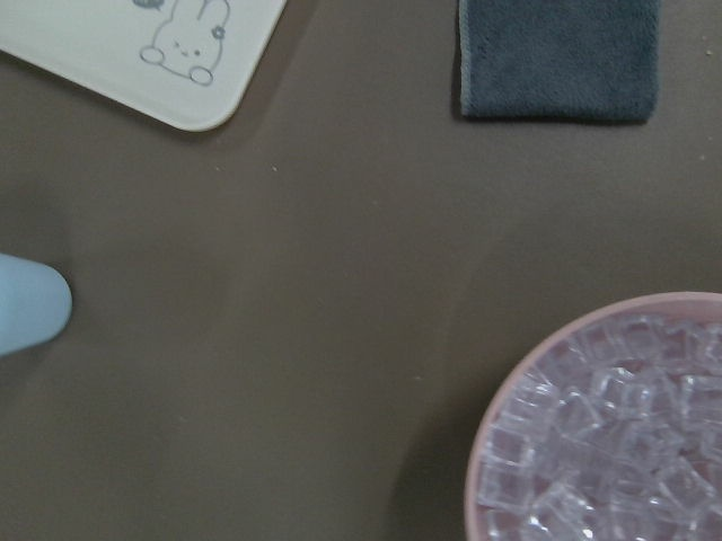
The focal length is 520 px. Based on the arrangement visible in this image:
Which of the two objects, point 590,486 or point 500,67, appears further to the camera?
point 500,67

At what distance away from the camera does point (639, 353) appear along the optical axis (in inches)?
10.79

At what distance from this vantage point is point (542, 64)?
13.14 inches

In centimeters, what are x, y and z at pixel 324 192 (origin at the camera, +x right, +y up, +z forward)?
(-2.6, 5.3, 35.8)

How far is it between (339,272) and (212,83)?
0.530ft

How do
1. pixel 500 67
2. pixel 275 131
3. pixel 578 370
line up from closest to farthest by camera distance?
1. pixel 578 370
2. pixel 500 67
3. pixel 275 131

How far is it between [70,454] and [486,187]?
1.138 feet

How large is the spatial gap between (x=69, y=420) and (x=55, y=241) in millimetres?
130

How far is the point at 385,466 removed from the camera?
1.130ft

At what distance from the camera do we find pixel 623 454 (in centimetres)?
27.4

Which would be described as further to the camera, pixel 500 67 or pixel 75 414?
pixel 75 414

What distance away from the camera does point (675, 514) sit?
26.8 cm

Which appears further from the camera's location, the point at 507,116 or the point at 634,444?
the point at 507,116

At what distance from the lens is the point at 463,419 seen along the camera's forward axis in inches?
13.37

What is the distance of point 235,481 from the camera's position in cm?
35.7

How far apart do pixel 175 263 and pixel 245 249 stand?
5.2 cm

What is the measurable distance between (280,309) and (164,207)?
0.366ft

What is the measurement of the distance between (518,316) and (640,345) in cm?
7.9

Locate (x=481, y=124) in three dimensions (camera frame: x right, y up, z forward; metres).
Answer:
(0.079, 0.096, 0.347)

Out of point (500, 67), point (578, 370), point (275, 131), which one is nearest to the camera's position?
point (578, 370)

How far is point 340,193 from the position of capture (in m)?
0.357

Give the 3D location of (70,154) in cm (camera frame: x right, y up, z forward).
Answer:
(-21.4, 8.4, 38.2)

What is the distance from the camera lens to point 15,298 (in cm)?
31.2
